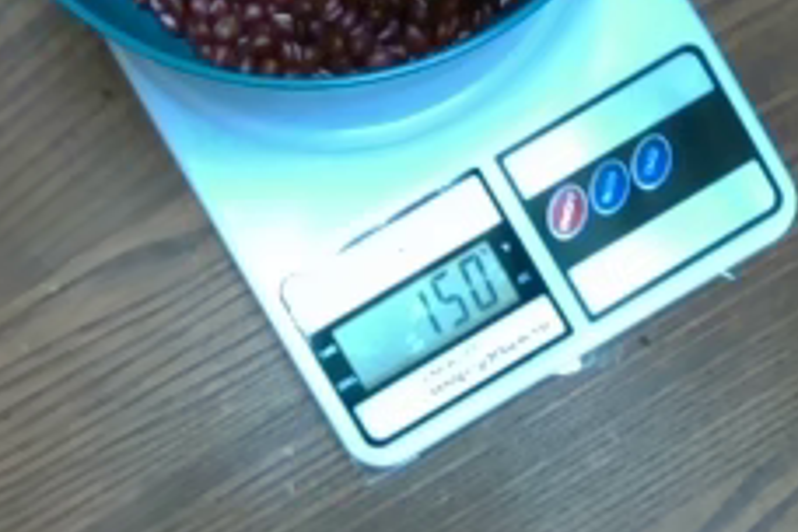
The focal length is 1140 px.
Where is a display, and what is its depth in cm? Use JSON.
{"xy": [463, 295], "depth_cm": 33.2}
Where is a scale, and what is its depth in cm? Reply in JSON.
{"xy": [470, 211], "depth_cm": 33.1}
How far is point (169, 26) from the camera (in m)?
0.303
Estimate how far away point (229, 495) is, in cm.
34.5
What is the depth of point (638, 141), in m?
0.332
